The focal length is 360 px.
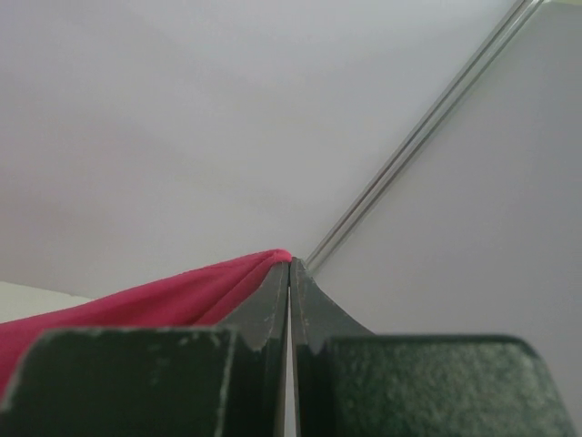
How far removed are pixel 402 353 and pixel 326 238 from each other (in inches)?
31.09

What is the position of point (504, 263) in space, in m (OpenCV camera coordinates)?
(0.302, 0.057, 0.501)

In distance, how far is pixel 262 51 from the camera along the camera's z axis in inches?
21.38

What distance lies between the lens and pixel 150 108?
1.806ft

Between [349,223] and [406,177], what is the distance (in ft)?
0.520

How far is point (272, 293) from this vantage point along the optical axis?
0.333 ft

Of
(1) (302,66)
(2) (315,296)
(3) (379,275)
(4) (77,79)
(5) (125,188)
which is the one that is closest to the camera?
(2) (315,296)

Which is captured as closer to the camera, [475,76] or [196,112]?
[196,112]

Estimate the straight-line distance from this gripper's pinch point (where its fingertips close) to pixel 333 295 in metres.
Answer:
0.641

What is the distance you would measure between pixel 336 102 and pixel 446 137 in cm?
22.4

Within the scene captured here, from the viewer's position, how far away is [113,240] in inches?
26.69

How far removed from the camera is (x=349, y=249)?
0.777 m

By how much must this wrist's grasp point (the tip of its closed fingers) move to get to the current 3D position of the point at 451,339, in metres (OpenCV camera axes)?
(0.016, -0.007, -0.116)

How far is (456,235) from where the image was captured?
577mm

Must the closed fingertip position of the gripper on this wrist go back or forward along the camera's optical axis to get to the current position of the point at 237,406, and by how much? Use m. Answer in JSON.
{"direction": "back", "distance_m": 0.111}

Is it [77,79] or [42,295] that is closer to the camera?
[77,79]

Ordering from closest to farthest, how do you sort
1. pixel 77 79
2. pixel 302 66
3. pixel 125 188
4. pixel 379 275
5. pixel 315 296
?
pixel 315 296, pixel 77 79, pixel 302 66, pixel 125 188, pixel 379 275

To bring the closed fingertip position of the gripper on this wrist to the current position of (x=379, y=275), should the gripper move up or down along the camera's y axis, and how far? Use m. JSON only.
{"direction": "down", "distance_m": 0.083}

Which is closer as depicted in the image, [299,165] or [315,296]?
[315,296]

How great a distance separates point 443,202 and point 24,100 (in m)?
0.673

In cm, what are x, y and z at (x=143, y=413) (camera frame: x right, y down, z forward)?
(-1.2, 1.6, 2.9)

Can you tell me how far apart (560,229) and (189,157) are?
566mm

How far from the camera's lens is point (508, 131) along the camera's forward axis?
566 mm

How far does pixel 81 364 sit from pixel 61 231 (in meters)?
0.728

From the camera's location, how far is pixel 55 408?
29mm

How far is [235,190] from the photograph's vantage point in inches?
26.84

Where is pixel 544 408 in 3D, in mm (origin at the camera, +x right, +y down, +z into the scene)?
(21, 15, 29)
